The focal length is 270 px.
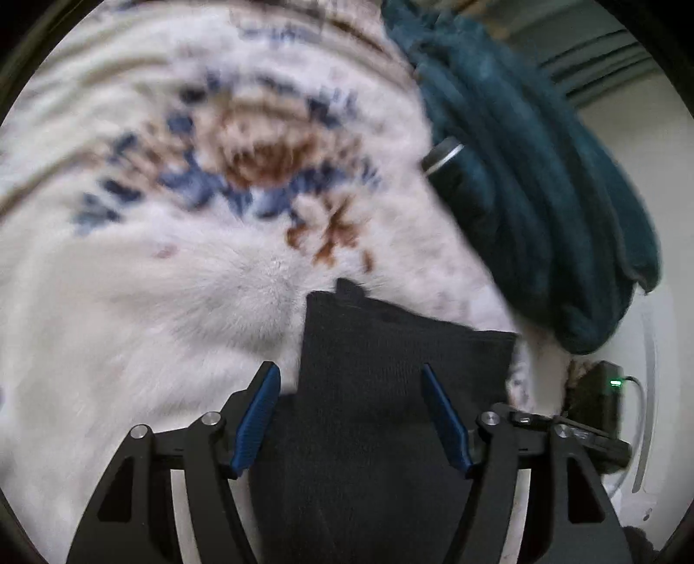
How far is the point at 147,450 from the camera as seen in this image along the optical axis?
0.175 feet

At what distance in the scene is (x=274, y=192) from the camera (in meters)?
0.15

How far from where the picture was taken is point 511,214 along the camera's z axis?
24.7 cm

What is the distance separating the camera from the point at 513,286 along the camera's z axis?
0.873 feet

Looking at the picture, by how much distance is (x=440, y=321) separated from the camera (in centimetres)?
20.2

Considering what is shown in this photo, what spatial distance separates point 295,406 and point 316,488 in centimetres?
4.8

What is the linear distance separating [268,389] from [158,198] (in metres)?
0.11

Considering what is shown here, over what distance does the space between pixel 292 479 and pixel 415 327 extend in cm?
12.7

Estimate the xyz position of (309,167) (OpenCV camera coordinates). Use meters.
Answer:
(-0.026, -0.085, 0.165)

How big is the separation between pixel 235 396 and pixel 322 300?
0.255 ft

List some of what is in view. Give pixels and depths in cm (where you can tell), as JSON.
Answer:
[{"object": "green light", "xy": [617, 383]}, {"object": "small black garment", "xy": [390, 372], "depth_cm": 15.9}, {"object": "white floral fleece blanket", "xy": [152, 282], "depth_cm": 10.1}, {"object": "bunched dark teal blanket", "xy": [541, 195], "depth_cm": 24.5}]

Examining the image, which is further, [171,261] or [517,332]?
[517,332]

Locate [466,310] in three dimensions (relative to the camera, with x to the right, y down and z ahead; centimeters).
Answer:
(11.1, 1.6, 23.0)

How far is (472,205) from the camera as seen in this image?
24.4cm

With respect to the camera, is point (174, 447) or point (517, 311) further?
point (517, 311)

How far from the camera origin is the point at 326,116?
7.08 inches

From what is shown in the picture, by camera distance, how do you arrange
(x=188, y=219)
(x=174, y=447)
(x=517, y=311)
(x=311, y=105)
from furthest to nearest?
(x=517, y=311) → (x=311, y=105) → (x=188, y=219) → (x=174, y=447)

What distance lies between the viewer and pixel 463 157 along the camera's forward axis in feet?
0.78
